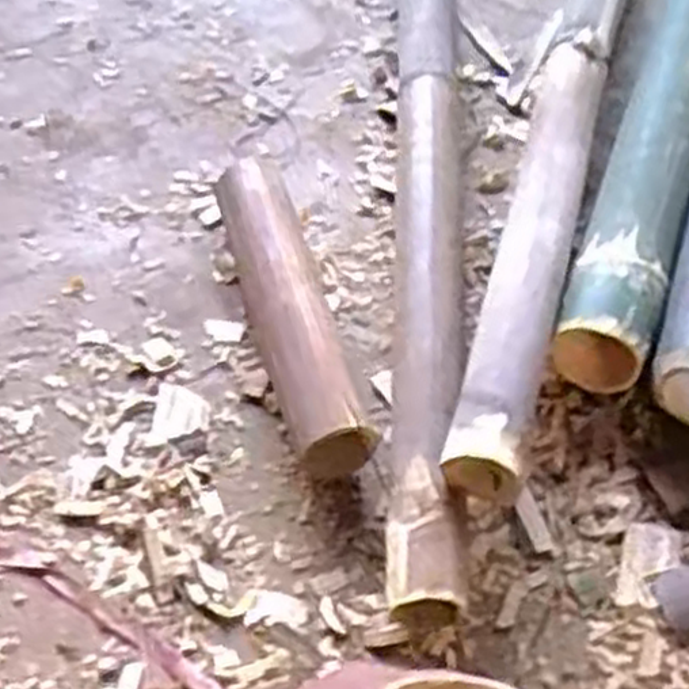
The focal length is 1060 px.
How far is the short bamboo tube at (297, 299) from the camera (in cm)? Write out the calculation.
Endpoints: (233, 163), (347, 476)
True size ≈ 22.9 cm
Apparent size = √((347 − 233)² + (476 − 163)²) = 333 px
Distance from the camera = focal length × true size ÷ apparent size = 1060 × 22.9 ÷ 333 = 72.9 cm
